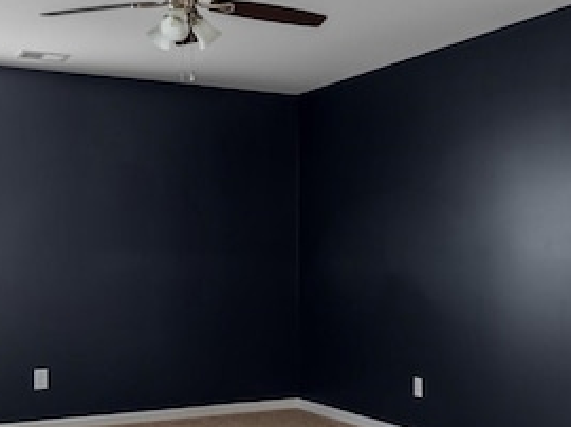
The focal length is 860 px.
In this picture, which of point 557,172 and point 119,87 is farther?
point 119,87

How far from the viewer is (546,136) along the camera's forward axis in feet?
15.2

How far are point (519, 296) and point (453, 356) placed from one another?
654 mm

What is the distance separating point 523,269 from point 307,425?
202 cm

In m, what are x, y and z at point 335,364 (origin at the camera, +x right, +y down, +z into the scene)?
(0.37, 1.13, 6.36)

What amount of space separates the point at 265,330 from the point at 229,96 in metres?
1.82

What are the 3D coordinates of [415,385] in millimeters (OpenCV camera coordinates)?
(840, 1118, 5510)

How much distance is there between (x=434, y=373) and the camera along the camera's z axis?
17.6ft

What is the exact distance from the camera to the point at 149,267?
245 inches

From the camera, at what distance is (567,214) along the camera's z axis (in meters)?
4.50

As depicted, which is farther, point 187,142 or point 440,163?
point 187,142

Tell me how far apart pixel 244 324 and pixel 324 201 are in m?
1.12

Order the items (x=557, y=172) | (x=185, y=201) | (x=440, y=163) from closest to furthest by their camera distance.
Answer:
(x=557, y=172)
(x=440, y=163)
(x=185, y=201)

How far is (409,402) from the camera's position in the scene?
5.55 meters

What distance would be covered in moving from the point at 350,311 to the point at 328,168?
110 cm

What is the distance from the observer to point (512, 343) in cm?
479

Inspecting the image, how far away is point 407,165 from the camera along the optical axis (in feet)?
18.7

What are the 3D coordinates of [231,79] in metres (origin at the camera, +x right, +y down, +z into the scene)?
(-0.39, -0.96, 6.29)

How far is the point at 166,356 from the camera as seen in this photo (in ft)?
20.5

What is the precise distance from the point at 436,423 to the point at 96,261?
2.59 m

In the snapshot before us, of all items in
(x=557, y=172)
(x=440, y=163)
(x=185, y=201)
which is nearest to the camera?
(x=557, y=172)

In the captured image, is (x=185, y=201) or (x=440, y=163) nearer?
(x=440, y=163)

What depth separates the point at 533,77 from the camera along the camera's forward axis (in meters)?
4.73
